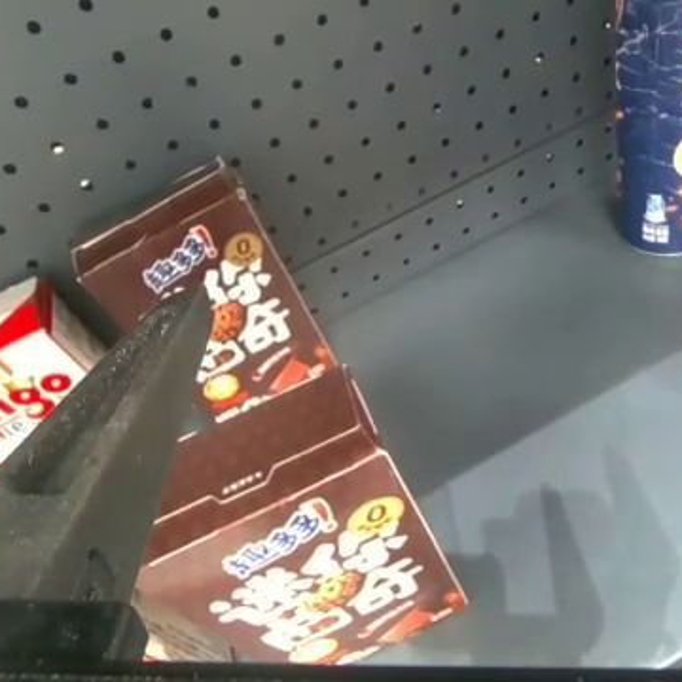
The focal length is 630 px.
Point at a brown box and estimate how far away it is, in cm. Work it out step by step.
Location: (296, 561)
Endpoints: (170, 603), (402, 483)
Apparent size = sqrt((402 - 170)^2 + (603 - 483)^2) = 261 px
True size ≈ 8.6 cm
Depth = focal length * true size / apparent size = 630 * 8.6 / 261 = 20.8 cm
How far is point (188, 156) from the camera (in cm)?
34.4
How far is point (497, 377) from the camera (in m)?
0.392
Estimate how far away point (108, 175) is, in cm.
33.3
